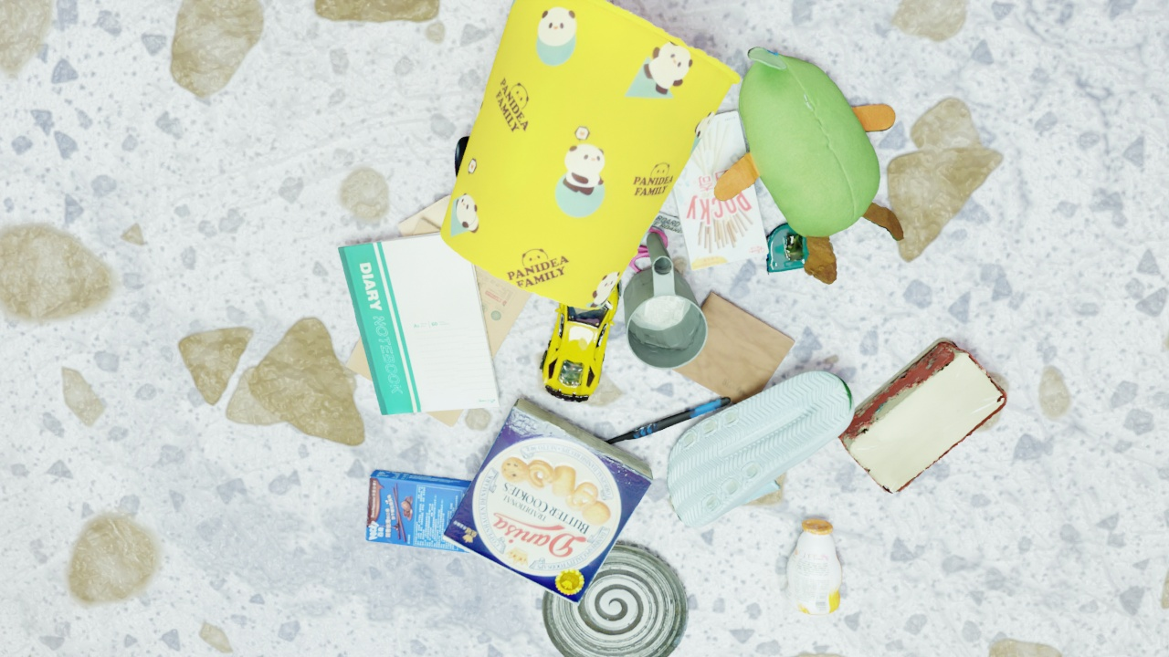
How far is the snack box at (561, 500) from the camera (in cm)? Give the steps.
Endpoints: (589, 432), (511, 571)
True span: about 18.4 cm
Span in the image = sqrt((589 - 511)^2 + (571 - 432)^2) = 159 px
Focal length: about 840 px
Distance = focal length * true span / span in the image = 840 * 18.4 / 159 = 97.2 cm
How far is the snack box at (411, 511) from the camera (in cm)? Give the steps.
Endpoints: (369, 479), (466, 491)
True span: about 11.8 cm
Span in the image = sqrt((466 - 369)^2 + (491 - 479)^2) = 98 px
Distance = focal length * true span / span in the image = 840 * 11.8 / 98 = 101.1 cm
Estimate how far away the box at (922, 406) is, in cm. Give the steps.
Endpoints: (858, 464), (981, 366)
True span: about 17.4 cm
Span in the image = sqrt((981 - 858)^2 + (464 - 366)^2) = 157 px
Distance = focal length * true span / span in the image = 840 * 17.4 / 157 = 93.1 cm
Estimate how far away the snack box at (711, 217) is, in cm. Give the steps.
Endpoints: (707, 120), (737, 261)
True span: about 15.6 cm
Span in the image = sqrt((737 - 707)^2 + (261 - 120)^2) = 144 px
Distance = focal length * true span / span in the image = 840 * 15.6 / 144 = 91.0 cm
